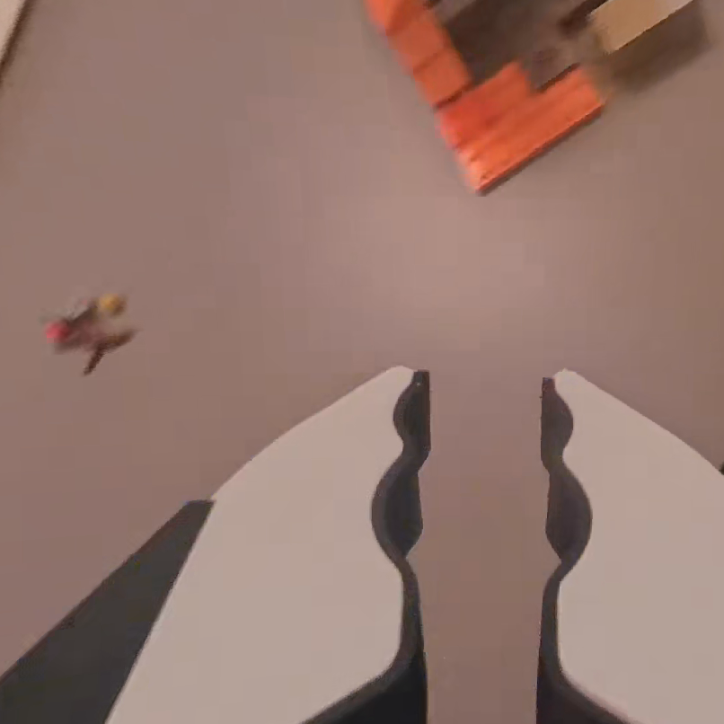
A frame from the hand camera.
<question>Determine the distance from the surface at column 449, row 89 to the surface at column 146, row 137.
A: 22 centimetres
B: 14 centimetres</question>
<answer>B: 14 centimetres</answer>
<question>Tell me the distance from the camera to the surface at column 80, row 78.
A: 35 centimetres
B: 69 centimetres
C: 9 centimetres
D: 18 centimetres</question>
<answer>A: 35 centimetres</answer>
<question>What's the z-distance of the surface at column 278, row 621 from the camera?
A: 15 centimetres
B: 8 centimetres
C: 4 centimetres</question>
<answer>B: 8 centimetres</answer>
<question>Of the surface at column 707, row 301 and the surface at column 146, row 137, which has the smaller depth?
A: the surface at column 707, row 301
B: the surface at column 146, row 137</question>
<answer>A: the surface at column 707, row 301</answer>
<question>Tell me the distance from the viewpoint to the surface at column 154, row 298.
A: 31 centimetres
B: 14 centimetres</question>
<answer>A: 31 centimetres</answer>
